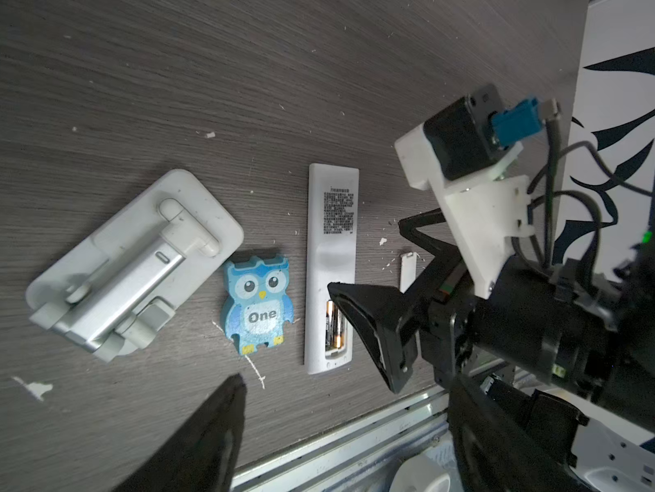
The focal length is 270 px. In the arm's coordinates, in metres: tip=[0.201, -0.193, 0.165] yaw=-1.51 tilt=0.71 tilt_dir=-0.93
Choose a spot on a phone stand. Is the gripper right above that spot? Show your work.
Phone stand: pixel (133, 264)
Where the gripper would land: (234, 292)
Gap right in the image ≈ -0.058 m
Gap up in the image ≈ 0.029 m
Image right, in the arm's axes = (cos(yaw), sin(yaw)) = (cos(-1.51), sin(-1.51)) = (0.061, -0.998)
Image up, in the arm's axes = (-sin(yaw), cos(yaw)) = (0.998, 0.061)
Move = gap right × image right + gap up × image up = -0.058 × (0.061, -0.998) + 0.029 × (0.998, 0.061) = (0.025, 0.060) m
Goal = tip + move = (0.201, -0.193) + (0.025, 0.060) = (0.226, -0.133) m
Length of the move = √(0.025² + 0.060²) = 0.065 m
Lined up (within 0.02 m)? 0.065 ≥ 0.02, so no
